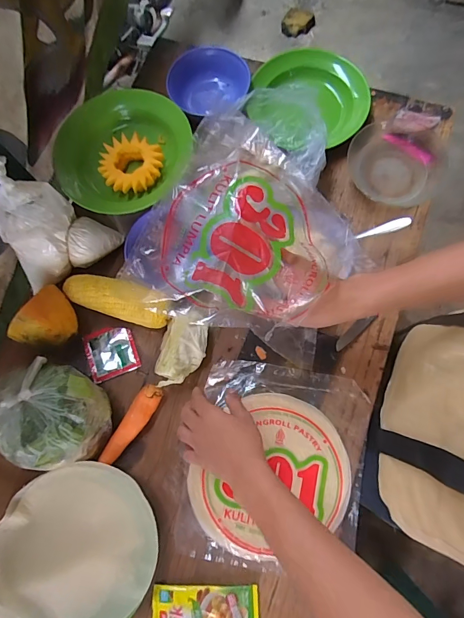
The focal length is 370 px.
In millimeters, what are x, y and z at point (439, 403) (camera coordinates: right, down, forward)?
(231, 105, 417)

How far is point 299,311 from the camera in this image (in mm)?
407

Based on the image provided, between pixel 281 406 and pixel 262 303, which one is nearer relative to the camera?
pixel 262 303

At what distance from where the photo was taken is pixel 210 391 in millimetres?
572

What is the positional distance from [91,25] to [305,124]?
0.70 metres

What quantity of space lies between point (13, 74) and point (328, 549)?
0.95m

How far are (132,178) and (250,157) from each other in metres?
0.25

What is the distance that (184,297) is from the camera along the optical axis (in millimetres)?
435

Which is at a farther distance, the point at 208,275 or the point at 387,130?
the point at 387,130

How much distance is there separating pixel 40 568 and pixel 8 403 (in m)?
0.24

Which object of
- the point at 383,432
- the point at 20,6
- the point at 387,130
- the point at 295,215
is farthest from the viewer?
the point at 20,6

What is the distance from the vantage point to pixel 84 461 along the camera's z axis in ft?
1.79

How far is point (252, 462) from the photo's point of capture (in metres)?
0.42

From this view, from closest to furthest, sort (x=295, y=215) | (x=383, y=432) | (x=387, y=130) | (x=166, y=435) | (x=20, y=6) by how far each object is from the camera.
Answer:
(x=295, y=215) → (x=383, y=432) → (x=166, y=435) → (x=387, y=130) → (x=20, y=6)

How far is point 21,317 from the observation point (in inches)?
21.64

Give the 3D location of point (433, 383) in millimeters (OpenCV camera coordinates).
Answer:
(236, 86, 437)

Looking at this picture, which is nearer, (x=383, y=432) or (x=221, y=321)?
(x=221, y=321)

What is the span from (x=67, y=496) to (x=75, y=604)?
136 millimetres

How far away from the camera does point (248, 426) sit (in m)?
0.46

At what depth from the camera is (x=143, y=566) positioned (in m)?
0.50

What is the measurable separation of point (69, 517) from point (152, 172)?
1.718 feet

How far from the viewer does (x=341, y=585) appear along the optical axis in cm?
31.8

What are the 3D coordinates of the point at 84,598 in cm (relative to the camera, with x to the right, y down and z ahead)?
(-19.7, 38.9, 50.3)
